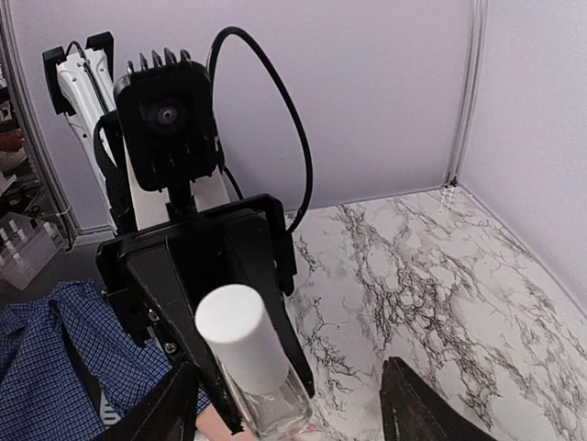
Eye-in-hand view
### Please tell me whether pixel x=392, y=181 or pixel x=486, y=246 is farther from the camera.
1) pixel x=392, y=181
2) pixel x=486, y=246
1)

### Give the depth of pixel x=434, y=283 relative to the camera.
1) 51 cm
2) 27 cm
1)

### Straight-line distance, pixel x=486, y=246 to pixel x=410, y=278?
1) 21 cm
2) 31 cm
1)

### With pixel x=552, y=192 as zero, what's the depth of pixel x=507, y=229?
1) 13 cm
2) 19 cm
1)

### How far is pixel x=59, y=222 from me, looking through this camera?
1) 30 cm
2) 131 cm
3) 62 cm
3)

